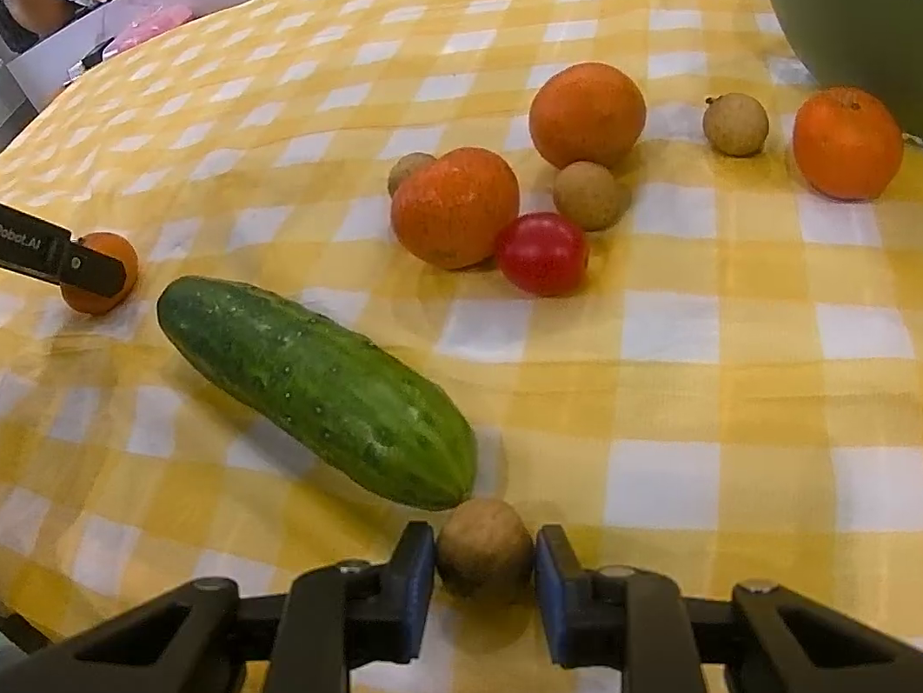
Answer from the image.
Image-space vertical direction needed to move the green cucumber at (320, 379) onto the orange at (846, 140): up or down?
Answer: Up
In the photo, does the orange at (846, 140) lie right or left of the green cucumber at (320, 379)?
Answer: Right
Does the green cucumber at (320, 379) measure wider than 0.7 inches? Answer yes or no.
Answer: Yes
